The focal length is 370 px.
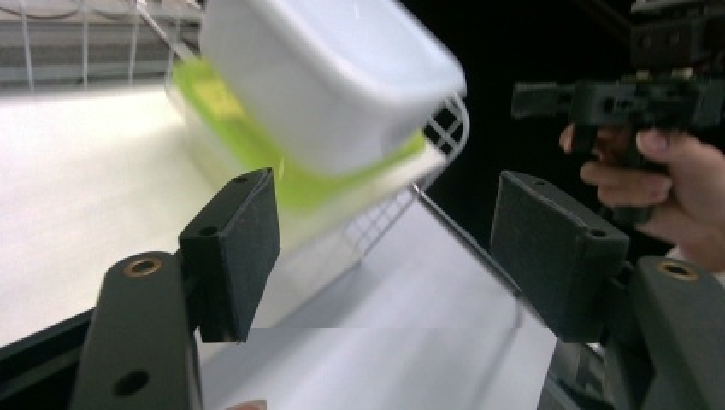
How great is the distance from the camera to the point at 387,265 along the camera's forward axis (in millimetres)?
525

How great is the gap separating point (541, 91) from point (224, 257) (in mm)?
278

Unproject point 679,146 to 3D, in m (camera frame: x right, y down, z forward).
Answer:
(0.227, -0.043, 0.264)

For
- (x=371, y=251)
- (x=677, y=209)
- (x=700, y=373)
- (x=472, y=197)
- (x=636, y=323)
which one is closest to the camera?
(x=700, y=373)

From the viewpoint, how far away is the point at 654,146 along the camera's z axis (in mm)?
262

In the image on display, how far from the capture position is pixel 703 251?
318 mm

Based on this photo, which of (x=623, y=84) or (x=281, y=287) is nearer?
(x=623, y=84)

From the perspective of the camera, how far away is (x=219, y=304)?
78 mm

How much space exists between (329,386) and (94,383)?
1.209 feet

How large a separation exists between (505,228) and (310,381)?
33.1cm

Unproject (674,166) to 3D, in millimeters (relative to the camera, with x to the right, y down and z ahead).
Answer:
(237, -30, 280)

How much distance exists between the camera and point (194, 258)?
0.245 ft

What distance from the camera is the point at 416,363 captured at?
0.447 m

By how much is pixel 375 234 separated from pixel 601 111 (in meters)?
0.367

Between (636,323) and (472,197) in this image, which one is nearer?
(636,323)

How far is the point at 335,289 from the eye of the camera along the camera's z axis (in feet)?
1.505

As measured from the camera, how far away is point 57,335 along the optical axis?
6.3 centimetres
